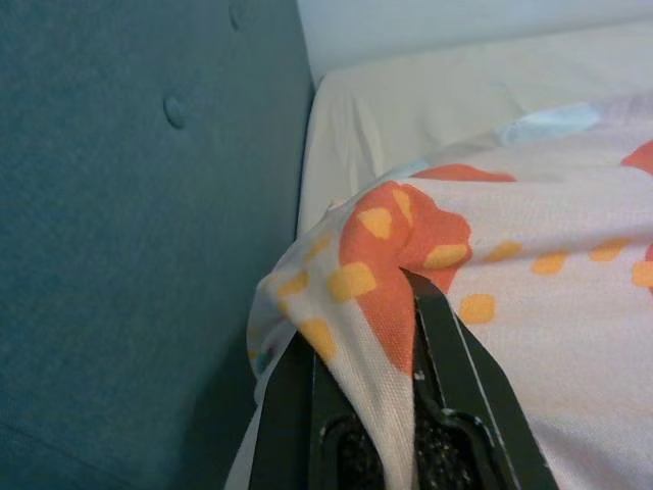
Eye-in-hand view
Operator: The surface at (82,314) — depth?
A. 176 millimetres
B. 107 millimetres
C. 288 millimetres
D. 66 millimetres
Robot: A
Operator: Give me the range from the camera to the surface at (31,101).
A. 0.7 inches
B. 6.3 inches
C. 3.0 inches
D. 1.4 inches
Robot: B
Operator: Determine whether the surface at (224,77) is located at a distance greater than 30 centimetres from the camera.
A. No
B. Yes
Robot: B
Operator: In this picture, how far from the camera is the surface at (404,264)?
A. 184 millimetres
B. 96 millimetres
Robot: B
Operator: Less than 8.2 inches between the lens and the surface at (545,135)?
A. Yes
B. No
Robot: A
